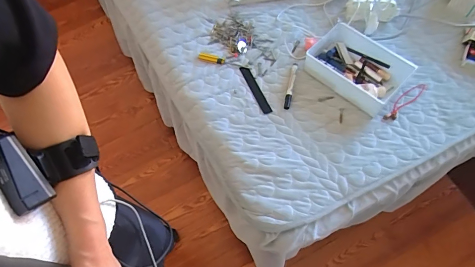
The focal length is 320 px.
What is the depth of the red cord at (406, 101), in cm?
79.3
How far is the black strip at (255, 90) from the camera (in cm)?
81.7
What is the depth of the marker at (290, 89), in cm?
80.5
